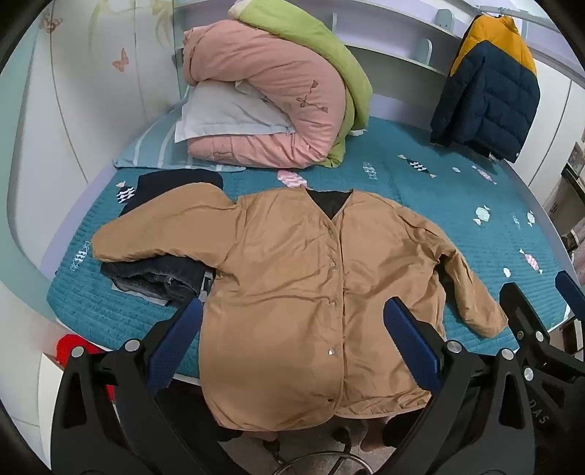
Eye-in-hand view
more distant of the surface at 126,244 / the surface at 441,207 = surface at 441,207
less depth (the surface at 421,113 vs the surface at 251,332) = surface at 251,332
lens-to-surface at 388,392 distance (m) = 0.282
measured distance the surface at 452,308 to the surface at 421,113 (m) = 1.114
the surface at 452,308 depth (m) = 0.390
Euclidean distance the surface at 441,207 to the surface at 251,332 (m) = 0.672
